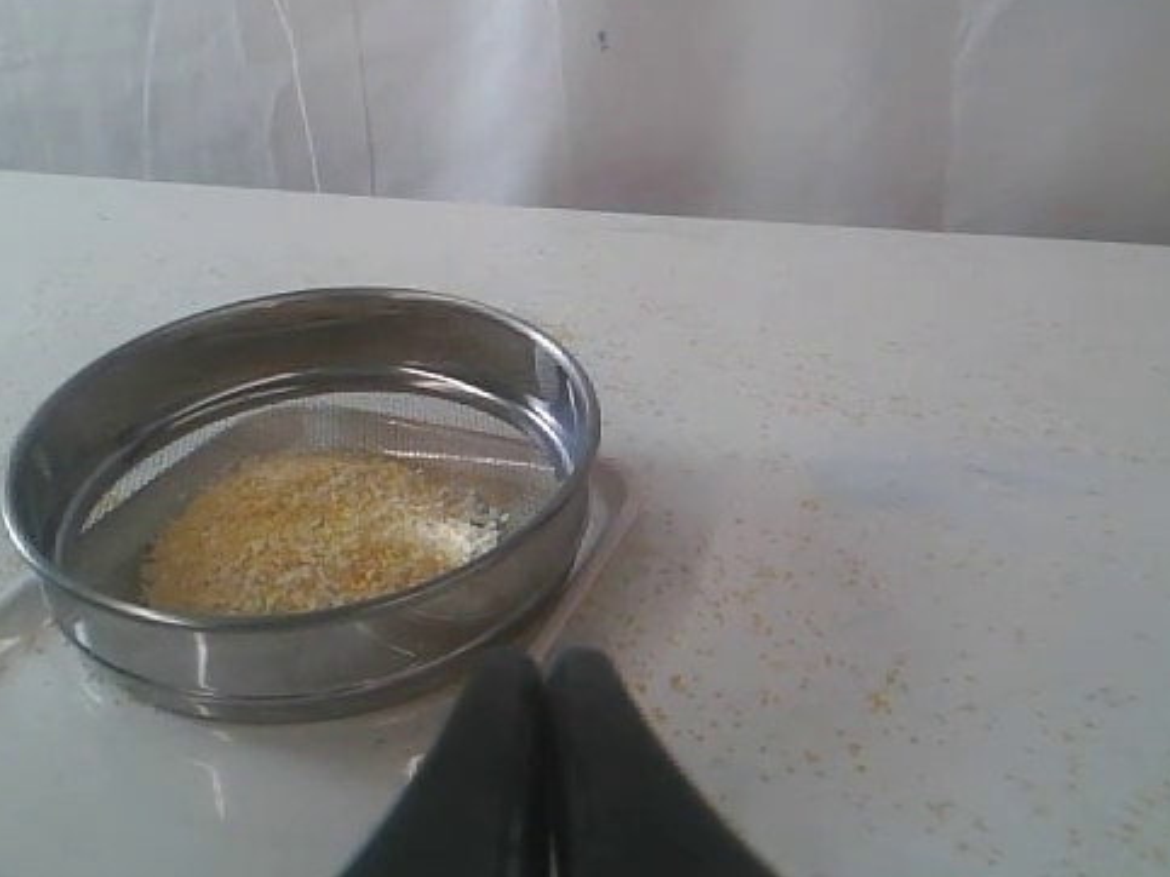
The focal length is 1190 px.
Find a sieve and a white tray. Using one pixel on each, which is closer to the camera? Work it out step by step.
Sieve: at (439, 383), depth ≈ 50.8 cm
White tray: at (148, 844), depth ≈ 33.6 cm
Compare the depths: 33.6 < 50.8
Closer to the camera: white tray
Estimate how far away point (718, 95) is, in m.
0.73
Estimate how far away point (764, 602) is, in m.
0.41
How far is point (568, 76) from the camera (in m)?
0.76
